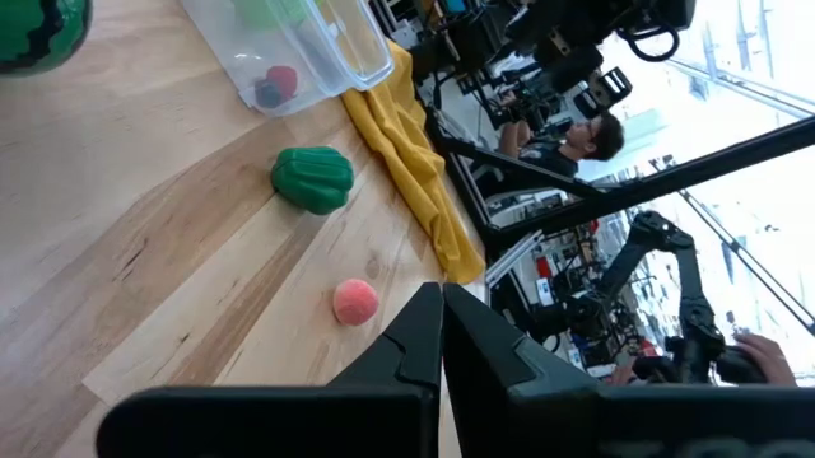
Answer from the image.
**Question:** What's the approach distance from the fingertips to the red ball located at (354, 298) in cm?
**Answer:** 17.0 cm in the pointing direction.

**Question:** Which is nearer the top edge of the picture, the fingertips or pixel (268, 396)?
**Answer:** The fingertips are nearer the top of the picture than pixel (268, 396).

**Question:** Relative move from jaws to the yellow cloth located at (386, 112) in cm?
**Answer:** 4.1 cm to the left, 2.2 cm up and 42.8 cm forward from the fingertips.

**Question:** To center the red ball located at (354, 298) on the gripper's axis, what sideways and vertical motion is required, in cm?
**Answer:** Aligning the claw with the red ball located at (354, 298) in the gripper's own frame takes 5.2 cm to the left and 9.2 cm down.

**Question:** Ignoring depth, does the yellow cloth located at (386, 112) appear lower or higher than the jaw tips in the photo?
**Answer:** In the photo, the yellow cloth located at (386, 112) appears higher than the jaw tips.

